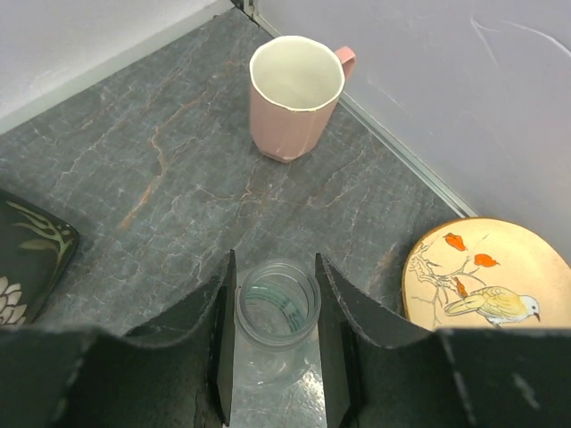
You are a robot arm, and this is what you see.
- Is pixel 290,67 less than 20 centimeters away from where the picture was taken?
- no
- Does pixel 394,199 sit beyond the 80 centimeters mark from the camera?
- no
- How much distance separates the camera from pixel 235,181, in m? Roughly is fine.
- 0.38 meters
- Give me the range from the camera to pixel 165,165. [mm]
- 378 millimeters
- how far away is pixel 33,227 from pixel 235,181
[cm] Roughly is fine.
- 20 centimeters
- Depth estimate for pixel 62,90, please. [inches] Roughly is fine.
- 16 inches
